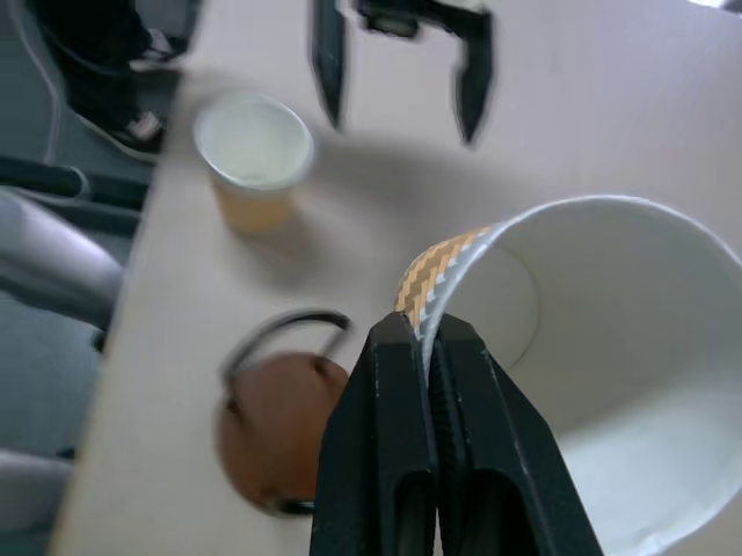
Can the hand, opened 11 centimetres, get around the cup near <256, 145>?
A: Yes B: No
A
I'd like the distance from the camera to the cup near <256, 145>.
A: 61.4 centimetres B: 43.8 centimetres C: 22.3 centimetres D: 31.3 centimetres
D
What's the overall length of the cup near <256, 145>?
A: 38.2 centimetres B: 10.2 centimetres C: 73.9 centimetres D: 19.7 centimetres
B
